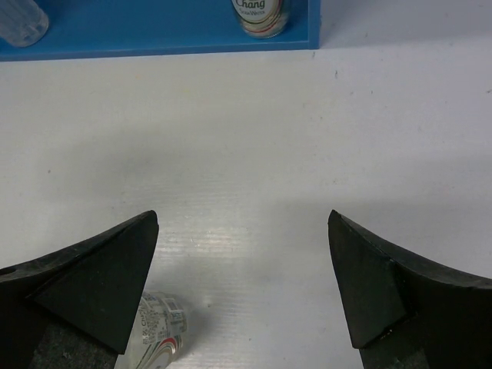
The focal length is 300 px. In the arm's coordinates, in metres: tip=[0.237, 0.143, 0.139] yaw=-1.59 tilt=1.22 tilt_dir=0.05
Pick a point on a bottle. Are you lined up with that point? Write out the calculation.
Bottle: pixel (157, 338)
Going straight down, the gripper lands at: (277, 252)
Offset right in the image ≈ -0.072 m
Offset up in the image ≈ -0.063 m
Image right, in the arm's axes = (cos(yaw), sin(yaw)) = (cos(-1.59), sin(-1.59)) = (-0.019, -1.000)
Image up, in the arm's axes = (-sin(yaw), cos(yaw)) = (1.000, -0.019)
Move = offset right × image right + offset up × image up = -0.072 × (-0.019, -1.000) + (-0.063) × (1.000, -0.019) = (-0.062, 0.073) m
Target = tip + move = (0.237, 0.143) + (-0.062, 0.073) = (0.175, 0.216) m
Distance to move = √((-0.062)² + 0.073²) = 0.096 m
Lined up (within 0.02 m)? 0.096 ≥ 0.02, so no
